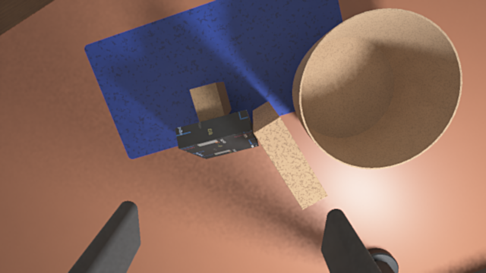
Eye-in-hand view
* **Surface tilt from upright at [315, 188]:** 90 deg
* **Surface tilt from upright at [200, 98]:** 90 deg
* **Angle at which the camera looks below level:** 77 deg
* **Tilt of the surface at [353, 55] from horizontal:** 0 deg
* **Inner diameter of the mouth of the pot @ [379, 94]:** 22.0 cm
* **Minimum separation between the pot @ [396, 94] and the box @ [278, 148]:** 2.4 cm
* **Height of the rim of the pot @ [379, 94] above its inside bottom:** 15.0 cm
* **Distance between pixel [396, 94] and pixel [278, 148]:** 32.7 cm
